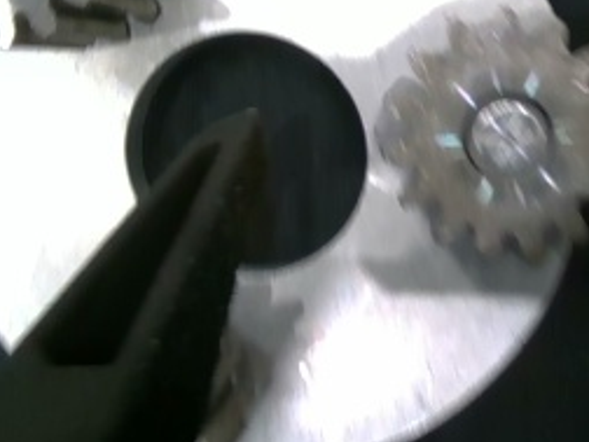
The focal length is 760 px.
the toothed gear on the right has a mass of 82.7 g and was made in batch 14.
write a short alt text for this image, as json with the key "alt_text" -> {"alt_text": "blurry close-up of a dark gripper over a shiny round metal plate with a toothed gear and a black circle"}
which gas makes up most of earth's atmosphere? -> nitrogen
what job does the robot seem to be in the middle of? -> probably assembling gears
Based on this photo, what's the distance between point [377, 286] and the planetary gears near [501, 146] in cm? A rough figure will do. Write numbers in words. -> five centimetres
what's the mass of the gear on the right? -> 82.7 g
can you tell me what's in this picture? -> it's a blurry close-up of a shiny metal plate with a toothed gear on the right, a black circle near the middle and a dark gripper part reaching in from the lower left.
